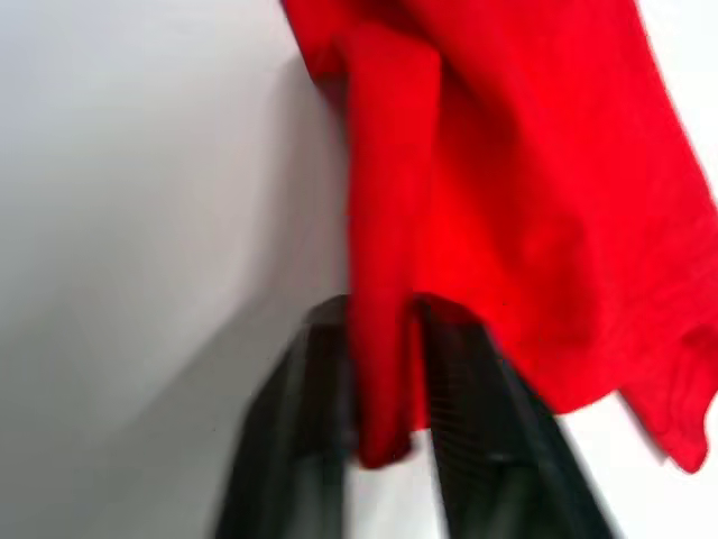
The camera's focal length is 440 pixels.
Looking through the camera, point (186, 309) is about 8.7 cm away.
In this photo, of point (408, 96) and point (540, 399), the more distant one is point (408, 96).
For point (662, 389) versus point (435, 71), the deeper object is point (662, 389).
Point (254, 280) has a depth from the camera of 9.3 cm.
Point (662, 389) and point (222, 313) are 17.0 cm apart.
